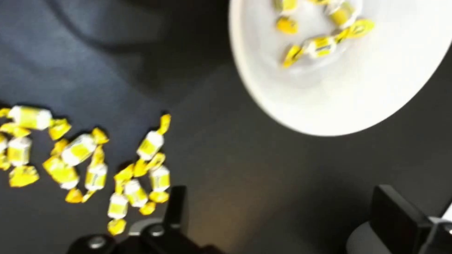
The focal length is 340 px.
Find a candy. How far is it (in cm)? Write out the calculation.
Position in the image: (20, 144)
Opposite edges: (16, 166), (21, 137)
Size in pixels = √((21 − 16)² + (166 − 137)²) = 29 px
Physical size ≈ 2.4 cm
Depth = focal length × physical size / size in pixels = 340 × 2.4 / 29 = 28.1 cm
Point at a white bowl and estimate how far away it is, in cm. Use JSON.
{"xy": [328, 97], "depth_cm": 27.8}
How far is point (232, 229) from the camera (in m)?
0.374
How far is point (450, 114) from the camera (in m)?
0.375
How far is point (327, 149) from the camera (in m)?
0.355
